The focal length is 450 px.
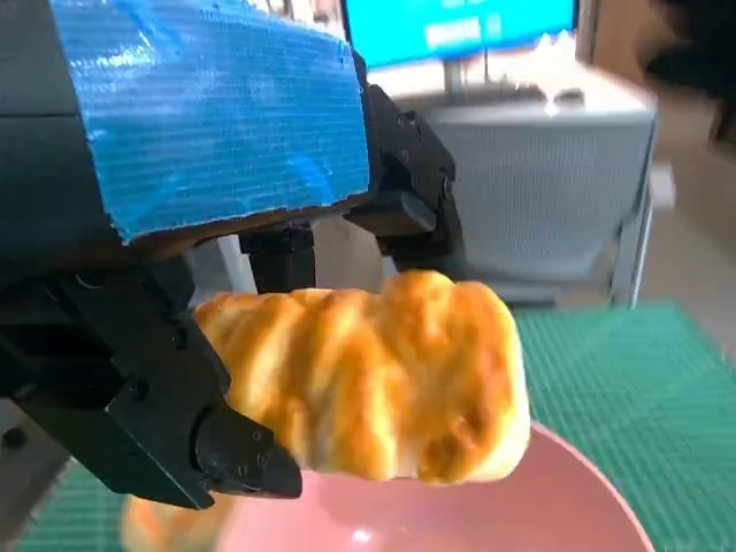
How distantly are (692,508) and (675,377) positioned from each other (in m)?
0.13

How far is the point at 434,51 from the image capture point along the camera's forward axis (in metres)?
1.10

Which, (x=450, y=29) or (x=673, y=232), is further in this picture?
(x=673, y=232)

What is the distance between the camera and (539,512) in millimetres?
257

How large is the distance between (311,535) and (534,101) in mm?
957

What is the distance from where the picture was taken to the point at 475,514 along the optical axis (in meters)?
0.28

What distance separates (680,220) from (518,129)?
1.50 metres

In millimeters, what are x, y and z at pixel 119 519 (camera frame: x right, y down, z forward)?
(-184, 179, 332)

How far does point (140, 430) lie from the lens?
80 millimetres

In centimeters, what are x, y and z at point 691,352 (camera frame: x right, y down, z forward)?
(31.0, 7.0, 42.6)

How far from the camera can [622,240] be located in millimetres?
977

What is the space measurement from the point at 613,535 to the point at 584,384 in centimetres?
19.9

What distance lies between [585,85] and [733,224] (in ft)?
4.34

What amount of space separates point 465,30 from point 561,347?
2.959ft

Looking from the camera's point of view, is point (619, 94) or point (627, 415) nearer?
point (627, 415)

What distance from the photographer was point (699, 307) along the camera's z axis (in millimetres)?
1449

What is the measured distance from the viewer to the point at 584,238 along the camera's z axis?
3.261 feet

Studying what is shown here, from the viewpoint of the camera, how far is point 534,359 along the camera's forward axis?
0.44 m

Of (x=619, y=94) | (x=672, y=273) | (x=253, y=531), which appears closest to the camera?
(x=253, y=531)

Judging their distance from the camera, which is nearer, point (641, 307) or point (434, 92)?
point (641, 307)

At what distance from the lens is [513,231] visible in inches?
40.55

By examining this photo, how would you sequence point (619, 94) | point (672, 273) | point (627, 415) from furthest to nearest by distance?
point (672, 273)
point (619, 94)
point (627, 415)

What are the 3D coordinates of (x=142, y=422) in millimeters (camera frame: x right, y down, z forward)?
(-40, 26, 80)
